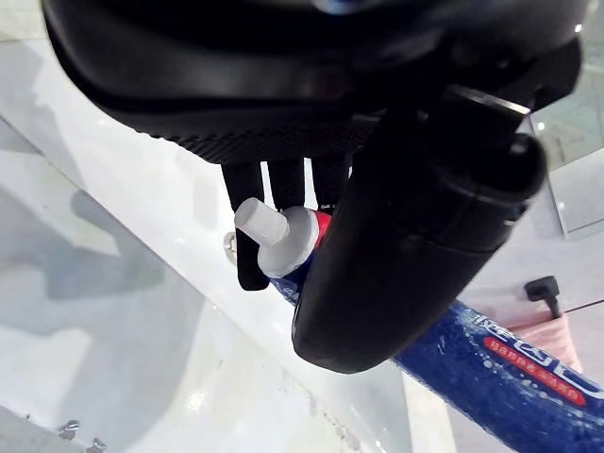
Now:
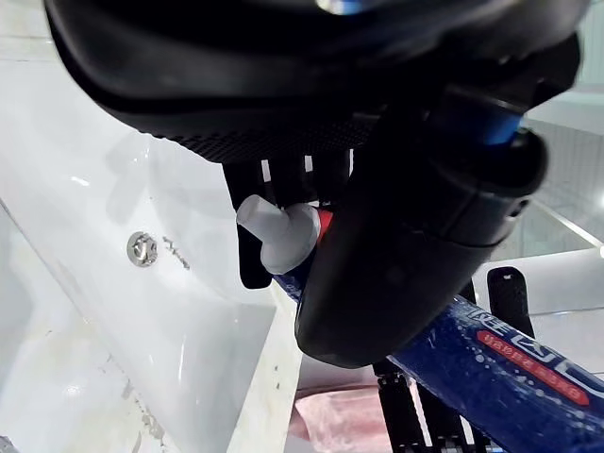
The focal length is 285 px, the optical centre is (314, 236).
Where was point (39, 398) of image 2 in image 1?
[240, 446]
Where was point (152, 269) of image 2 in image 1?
hidden
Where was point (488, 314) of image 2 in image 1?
on the gripper
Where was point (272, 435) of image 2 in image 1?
[438, 408]
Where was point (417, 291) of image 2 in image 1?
on the gripper
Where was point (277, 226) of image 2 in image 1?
moved
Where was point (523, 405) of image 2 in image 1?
on the gripper
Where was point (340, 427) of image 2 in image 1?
hidden
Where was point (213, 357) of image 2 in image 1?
hidden
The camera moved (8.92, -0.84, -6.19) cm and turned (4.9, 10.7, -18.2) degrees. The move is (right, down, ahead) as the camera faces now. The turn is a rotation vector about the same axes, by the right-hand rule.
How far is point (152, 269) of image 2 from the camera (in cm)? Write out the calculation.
In image 1: hidden, so can't triangulate
Depth by eye ≈ 48.7 cm
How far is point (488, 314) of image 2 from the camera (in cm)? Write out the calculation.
In image 1: it moves with the camera, so can't triangulate
Depth by eye ≈ 9.1 cm
